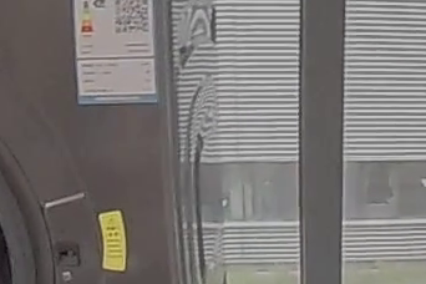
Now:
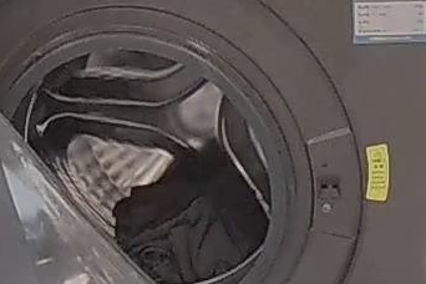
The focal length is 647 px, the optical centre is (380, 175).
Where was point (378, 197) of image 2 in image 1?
[116, 266]
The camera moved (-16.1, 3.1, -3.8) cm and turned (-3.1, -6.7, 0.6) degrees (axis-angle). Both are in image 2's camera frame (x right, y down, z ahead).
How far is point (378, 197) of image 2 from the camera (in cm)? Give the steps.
Match in image 1: (116, 266)
Lens distortion: too large to triangulate
Depth by eye ≈ 60.3 cm
